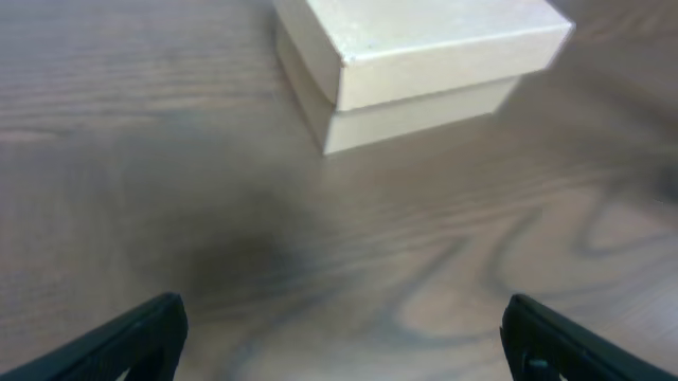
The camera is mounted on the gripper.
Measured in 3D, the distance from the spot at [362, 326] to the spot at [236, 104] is 21.4 centimeters.
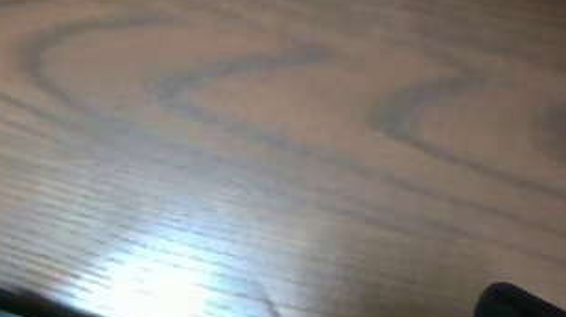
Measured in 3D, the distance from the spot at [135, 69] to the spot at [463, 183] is 21.1 centimeters.
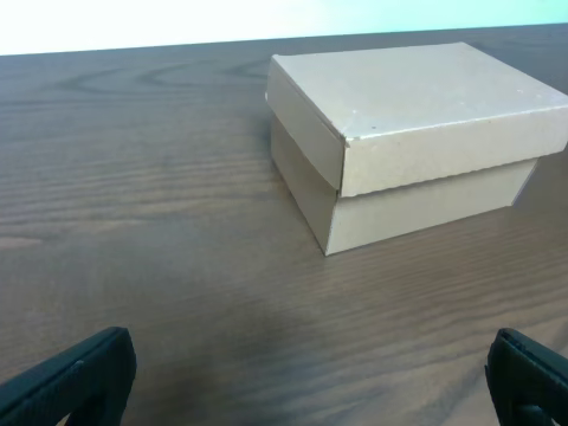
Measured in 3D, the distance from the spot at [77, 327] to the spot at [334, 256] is 17.6 centimeters.
